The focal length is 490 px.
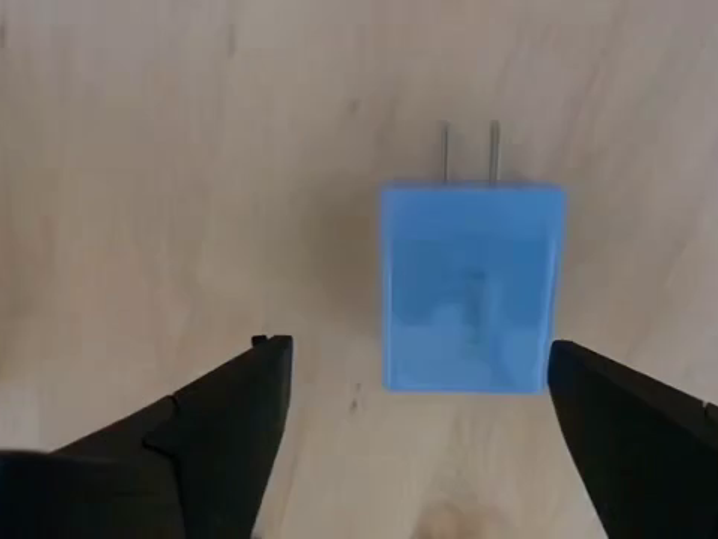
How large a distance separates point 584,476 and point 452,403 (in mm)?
73

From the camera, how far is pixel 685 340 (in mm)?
151

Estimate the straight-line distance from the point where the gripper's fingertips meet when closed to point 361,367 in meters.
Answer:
0.05

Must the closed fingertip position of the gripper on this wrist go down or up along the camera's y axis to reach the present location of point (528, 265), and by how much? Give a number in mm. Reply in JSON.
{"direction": "up", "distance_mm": 21}

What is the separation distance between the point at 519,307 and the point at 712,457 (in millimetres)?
66

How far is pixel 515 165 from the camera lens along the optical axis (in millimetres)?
140

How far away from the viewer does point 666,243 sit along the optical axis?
0.14 m

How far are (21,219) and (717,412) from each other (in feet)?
0.60

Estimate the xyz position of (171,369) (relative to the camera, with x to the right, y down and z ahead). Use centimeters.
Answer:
(-6.3, 3.3, 16.3)

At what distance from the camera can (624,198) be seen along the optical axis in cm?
14.1

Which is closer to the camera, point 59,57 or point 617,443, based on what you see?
point 617,443

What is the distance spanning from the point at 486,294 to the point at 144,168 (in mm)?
106

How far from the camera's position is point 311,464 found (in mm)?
170

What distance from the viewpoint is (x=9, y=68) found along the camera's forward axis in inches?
5.55

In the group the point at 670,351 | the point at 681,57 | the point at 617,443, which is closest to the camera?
the point at 617,443

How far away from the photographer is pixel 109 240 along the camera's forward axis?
0.501ft

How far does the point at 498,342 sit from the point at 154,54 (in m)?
0.12

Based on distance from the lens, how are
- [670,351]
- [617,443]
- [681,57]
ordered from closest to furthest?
[617,443] < [681,57] < [670,351]

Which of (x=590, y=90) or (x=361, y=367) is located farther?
(x=361, y=367)

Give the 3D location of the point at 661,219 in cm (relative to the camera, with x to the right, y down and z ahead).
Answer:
(9.1, -1.5, 14.2)

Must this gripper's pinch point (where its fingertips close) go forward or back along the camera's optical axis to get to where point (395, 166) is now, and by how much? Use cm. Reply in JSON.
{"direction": "forward", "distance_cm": 3.3}

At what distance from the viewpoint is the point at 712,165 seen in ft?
0.45

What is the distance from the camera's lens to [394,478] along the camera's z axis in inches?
6.68

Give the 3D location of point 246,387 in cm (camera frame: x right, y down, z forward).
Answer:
(-1.8, 1.9, 8.0)

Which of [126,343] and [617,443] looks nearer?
[617,443]

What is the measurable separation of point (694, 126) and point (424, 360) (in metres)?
0.10

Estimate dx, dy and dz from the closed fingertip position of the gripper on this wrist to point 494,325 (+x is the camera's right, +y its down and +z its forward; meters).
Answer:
(0.022, -0.006, 0.015)
